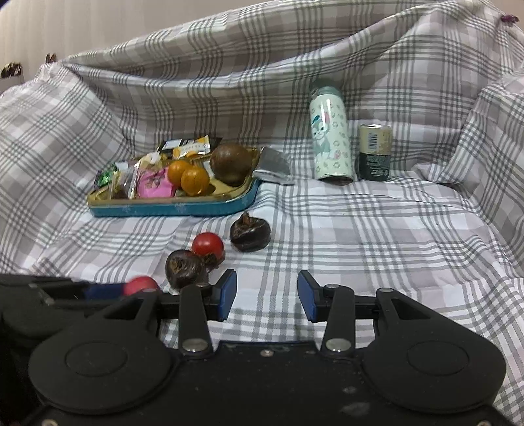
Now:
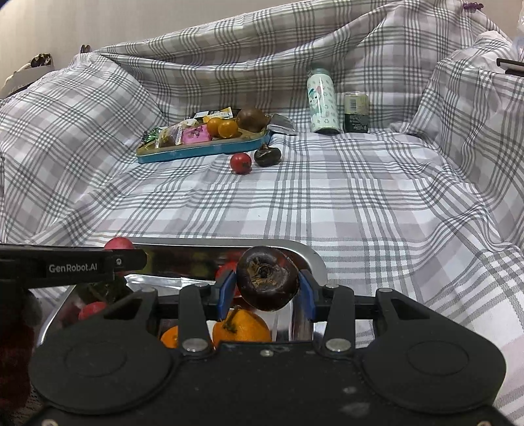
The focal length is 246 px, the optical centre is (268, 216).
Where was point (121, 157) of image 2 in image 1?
[73, 203]
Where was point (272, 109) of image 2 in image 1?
[262, 138]
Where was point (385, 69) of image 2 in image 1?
[416, 93]
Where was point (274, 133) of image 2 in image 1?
[263, 183]
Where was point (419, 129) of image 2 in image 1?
[456, 179]
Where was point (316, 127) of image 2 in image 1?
[322, 173]
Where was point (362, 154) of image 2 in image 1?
[388, 226]
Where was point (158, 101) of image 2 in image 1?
[122, 125]
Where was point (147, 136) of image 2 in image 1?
[101, 178]
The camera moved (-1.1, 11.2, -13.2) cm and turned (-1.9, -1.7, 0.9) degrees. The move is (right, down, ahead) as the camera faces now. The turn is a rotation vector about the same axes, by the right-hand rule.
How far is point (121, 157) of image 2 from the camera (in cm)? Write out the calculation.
Same point in image 1: (73, 203)
Lens distortion: too large to triangulate
Estimated depth ≈ 50.4 cm
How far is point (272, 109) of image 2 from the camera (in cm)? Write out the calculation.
Same point in image 1: (262, 138)
Lens distortion: too large to triangulate
Estimated depth ≈ 61.8 cm
